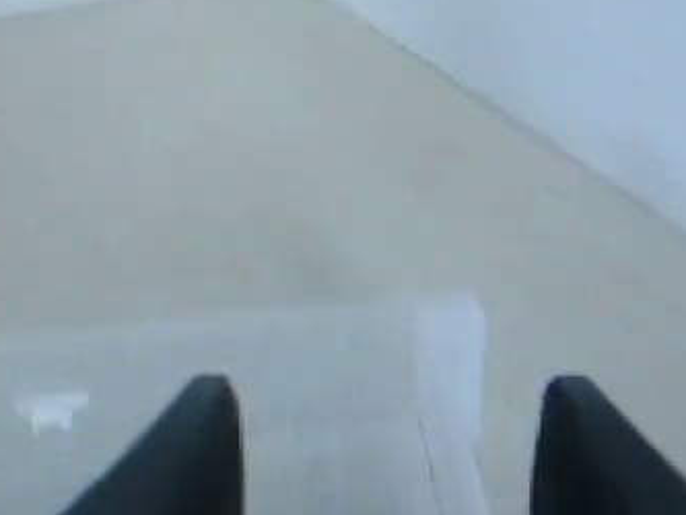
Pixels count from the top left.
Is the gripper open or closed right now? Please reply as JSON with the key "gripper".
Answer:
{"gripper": "open"}
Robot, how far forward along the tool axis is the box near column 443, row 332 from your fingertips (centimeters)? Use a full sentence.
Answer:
Moving straight along its axis, the tool tip reaches the level of the box near column 443, row 332 after 28.4 centimeters.
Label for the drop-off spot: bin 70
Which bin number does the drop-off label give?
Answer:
The label gives bin 70.
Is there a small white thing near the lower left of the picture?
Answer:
Yes, there is.
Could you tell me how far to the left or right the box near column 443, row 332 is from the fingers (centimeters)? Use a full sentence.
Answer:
To be in line with the box near column 443, row 332, the fingertips should slide 2.3 centimeters right.
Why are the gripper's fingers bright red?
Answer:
They're black, not red.
